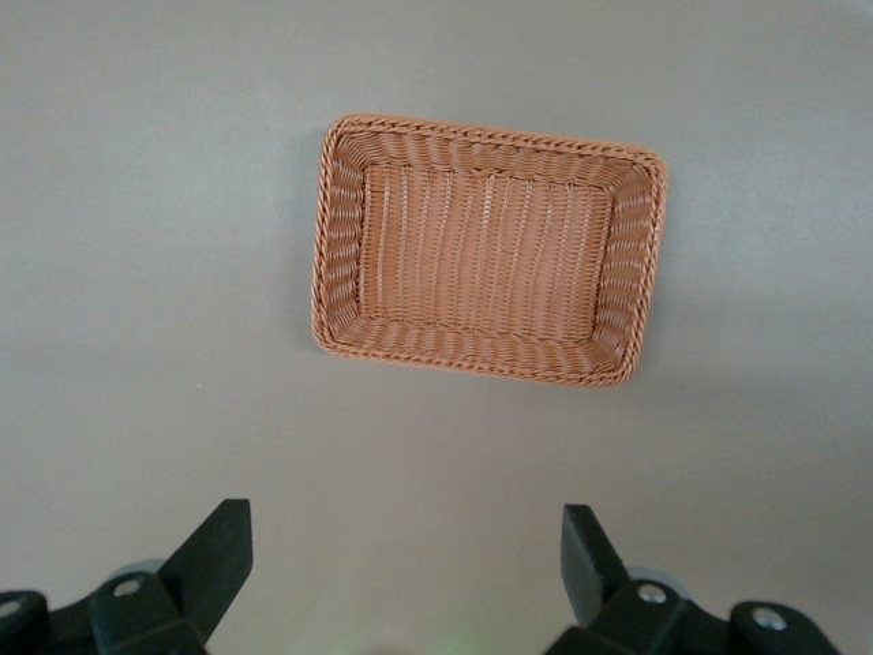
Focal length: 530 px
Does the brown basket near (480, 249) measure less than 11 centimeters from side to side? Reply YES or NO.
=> NO
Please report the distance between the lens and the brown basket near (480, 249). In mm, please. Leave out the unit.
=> 594
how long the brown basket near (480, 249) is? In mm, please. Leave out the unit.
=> 343
